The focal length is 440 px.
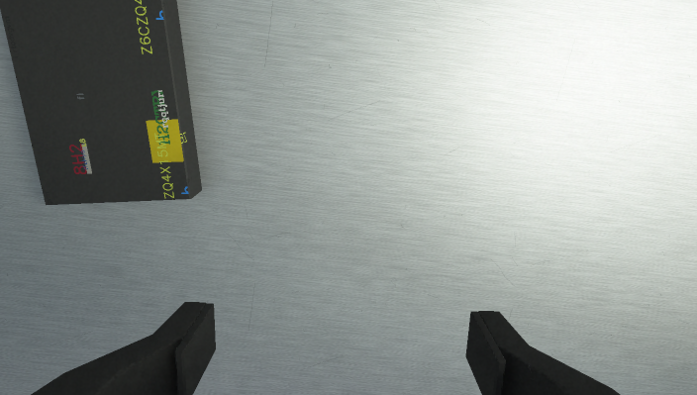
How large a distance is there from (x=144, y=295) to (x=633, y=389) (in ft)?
1.168

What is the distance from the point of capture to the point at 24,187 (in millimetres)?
281

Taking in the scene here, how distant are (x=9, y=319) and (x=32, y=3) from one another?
0.210m

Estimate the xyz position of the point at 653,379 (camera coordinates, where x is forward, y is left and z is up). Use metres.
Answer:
(0.321, -0.223, -0.133)

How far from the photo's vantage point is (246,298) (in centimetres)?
30.2

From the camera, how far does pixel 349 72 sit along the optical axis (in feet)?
0.865

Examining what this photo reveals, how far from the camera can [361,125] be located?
0.272 metres

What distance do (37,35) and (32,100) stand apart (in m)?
0.035

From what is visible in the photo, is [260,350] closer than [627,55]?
No

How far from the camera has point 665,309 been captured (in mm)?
306

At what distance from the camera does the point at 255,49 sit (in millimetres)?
260

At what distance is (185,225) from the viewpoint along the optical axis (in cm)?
28.8

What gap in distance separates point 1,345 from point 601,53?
17.22 inches

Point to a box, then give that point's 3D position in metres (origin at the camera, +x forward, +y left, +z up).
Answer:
(101, 77), at (0.242, 0.135, 0.065)

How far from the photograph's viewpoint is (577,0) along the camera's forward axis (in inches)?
9.98

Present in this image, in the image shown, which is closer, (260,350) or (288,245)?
(288,245)

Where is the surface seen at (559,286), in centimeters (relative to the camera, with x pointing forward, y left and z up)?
(30.1, -14.4, -6.1)
